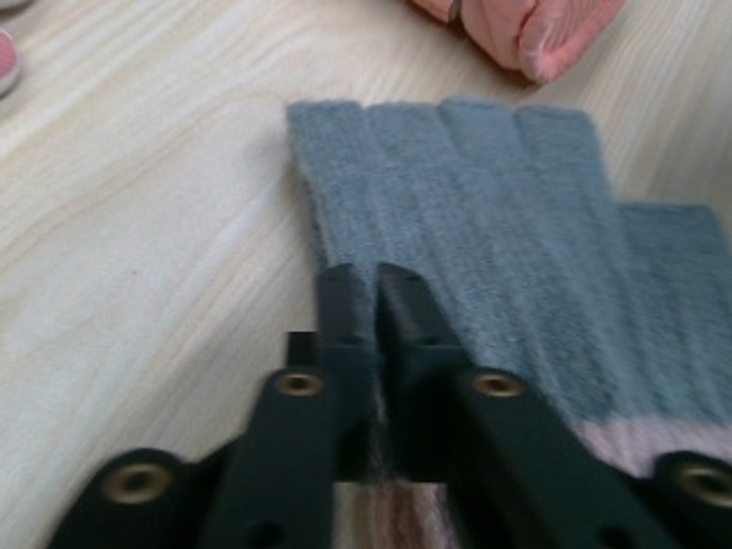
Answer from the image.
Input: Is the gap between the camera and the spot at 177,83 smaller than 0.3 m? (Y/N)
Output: Y
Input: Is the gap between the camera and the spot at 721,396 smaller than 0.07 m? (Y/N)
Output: N
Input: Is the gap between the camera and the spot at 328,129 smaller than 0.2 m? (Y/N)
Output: Y
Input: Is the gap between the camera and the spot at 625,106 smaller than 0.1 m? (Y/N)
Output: N
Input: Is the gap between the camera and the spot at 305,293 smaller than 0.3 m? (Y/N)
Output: Y
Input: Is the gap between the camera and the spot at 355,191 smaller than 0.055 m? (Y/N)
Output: N
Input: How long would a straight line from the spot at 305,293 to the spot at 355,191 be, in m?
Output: From the spot at 305,293 to the spot at 355,191 it is 0.032 m.
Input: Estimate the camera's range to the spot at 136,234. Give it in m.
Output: The depth of the spot at 136,234 is 0.129 m.
